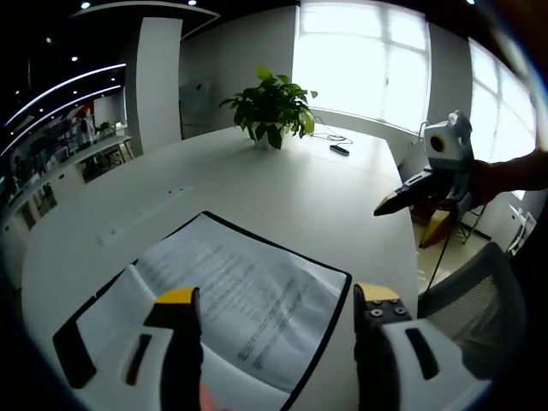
The distance between the lens and point (271, 211) is fifteen inches.
The distance between the lens and point (247, 194) is seventeen inches.
The distance between the lens and point (274, 302) is eight inches.
The distance between the lens and point (271, 156) is twenty-seven inches.
The distance between the lens and point (348, 302) is eight inches.
The distance between the lens and point (172, 93) is seventy-nine inches.
Measured from the camera, point (320, 307) is eight inches away.
A straight line from point (247, 194) to point (172, 93) would be one hundred eight inches long.
